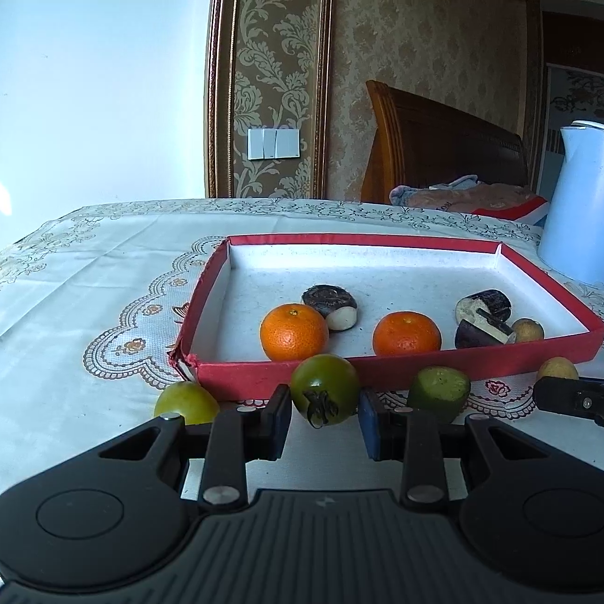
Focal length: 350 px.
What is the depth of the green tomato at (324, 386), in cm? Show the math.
True size ~ 3.1 cm
Endpoints: (316, 355), (334, 424)
Size in pixels = sqrt((334 - 316)**2 + (424 - 355)**2) = 71 px
Depth = focal length * true size / size in pixels = 350 * 3.1 / 71 = 15.3 cm
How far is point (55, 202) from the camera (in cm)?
64.7
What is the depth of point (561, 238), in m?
0.408
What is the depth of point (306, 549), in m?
0.046
